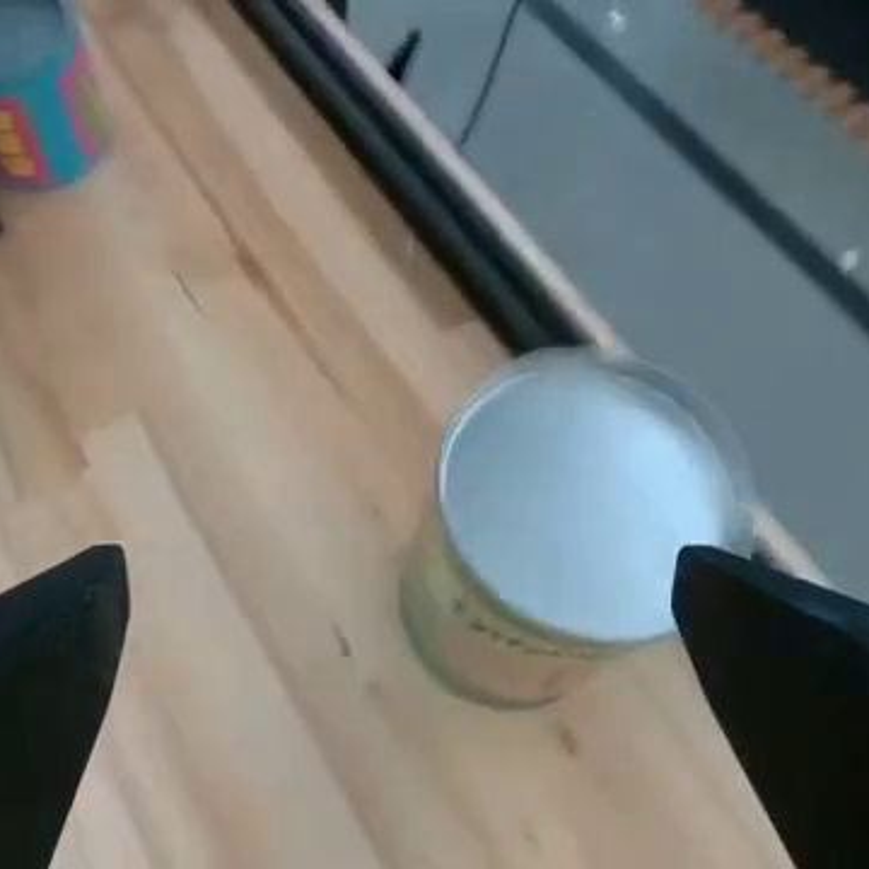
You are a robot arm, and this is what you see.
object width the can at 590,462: 6.3 cm
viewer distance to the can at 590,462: 17.7 cm
